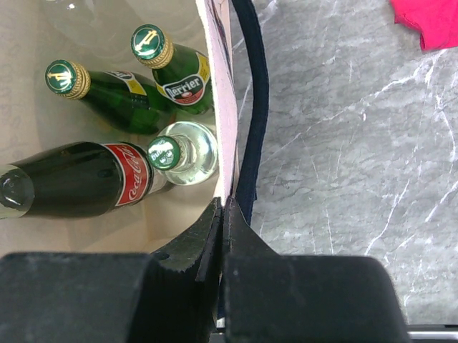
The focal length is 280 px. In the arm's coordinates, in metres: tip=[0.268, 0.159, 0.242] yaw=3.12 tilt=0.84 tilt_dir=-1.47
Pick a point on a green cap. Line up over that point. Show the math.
Green cap: pixel (164, 151)
Spot straight below the gripper: (254, 177)
Gap right in the picture ~ -0.058 m
Gap up in the picture ~ 0.030 m
Picture right, in the arm's axes = (cos(yaw), sin(yaw)) = (cos(3.12), sin(3.12)) = (-1.000, 0.022)
Picture up, in the arm's axes = (-sin(yaw), cos(yaw)) = (-0.022, -1.000)
Move = gap right * picture right + gap up * picture up = -0.058 * (-1.000, 0.022) + 0.030 * (-0.022, -1.000) = (0.057, -0.031) m
New position = tip + move = (0.268, 0.159) + (0.057, -0.031) = (0.325, 0.128) m
Distance to move = sqrt(0.057**2 + (-0.031)**2) = 0.065 m
Lined up to begin with (within 0.02 m)? 0.065 >= 0.02, so no
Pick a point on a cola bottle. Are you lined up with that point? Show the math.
Cola bottle: pixel (83, 179)
Spot straight below the gripper: (254, 177)
Gap right in the picture ~ -0.104 m
Gap up in the picture ~ 0.010 m
Picture right, in the arm's axes = (cos(yaw), sin(yaw)) = (cos(3.12), sin(3.12)) = (-1.000, 0.022)
Picture up, in the arm's axes = (-sin(yaw), cos(yaw)) = (-0.022, -1.000)
Move = gap right * picture right + gap up * picture up = -0.104 * (-1.000, 0.022) + 0.010 * (-0.022, -1.000) = (0.104, -0.012) m
New position = tip + move = (0.268, 0.159) + (0.104, -0.012) = (0.372, 0.147) m
Distance to move = sqrt(0.104**2 + (-0.012)**2) = 0.105 m
Lined up (within 0.02 m)? 0.105 >= 0.02, so no
